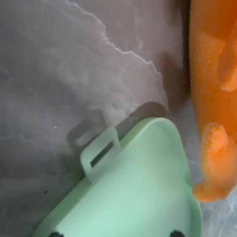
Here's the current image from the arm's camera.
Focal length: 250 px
What's the depth to the point at column 169, row 177, in m? Tell me briefly.
=> Approximately 0.155 m.
Camera-to-point at column 63, row 0 range, in m? Tell me briefly.
=> About 0.086 m from the camera.
What's the depth to the point at column 28, row 89, in m? Answer in a sentence.
=> That's 0.083 m.
Are the camera and the point at column 107, row 5 separated by more than 0.2 m? (Y/N)
=> N
What is the depth value of the point at column 11, row 106, in m? Answer in a sentence.
=> It's about 0.080 m away.
